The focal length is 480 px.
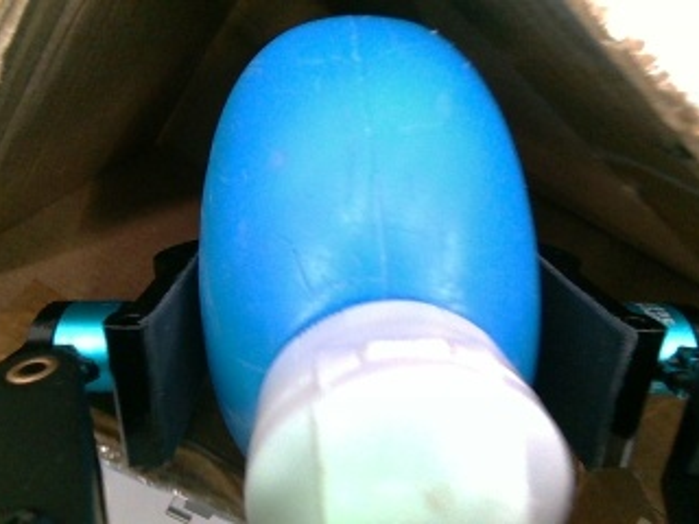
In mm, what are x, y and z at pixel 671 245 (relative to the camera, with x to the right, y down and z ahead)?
(75, -4, 115)

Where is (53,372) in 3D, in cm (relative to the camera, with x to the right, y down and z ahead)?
(-3.9, 1.5, 6.0)

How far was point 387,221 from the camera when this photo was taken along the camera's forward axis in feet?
0.215

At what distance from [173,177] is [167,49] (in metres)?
0.066

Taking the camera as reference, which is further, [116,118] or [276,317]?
[116,118]

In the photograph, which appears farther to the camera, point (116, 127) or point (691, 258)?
point (116, 127)

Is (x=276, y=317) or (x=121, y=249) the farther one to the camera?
(x=121, y=249)

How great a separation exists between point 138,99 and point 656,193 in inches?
5.50

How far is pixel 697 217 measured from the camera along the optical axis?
0.087m

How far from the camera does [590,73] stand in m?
0.070

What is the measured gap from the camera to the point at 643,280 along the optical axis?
133mm

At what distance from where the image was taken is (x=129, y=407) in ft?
0.219

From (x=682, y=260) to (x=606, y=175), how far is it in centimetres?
3.3

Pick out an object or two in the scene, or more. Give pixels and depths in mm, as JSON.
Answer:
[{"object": "blue bulb", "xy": [370, 208], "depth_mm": 66}]

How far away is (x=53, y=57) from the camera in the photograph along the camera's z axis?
73mm

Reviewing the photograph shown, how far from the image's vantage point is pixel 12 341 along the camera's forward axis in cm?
7.6

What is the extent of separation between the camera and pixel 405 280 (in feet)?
0.211

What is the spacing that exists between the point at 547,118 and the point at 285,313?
0.075m
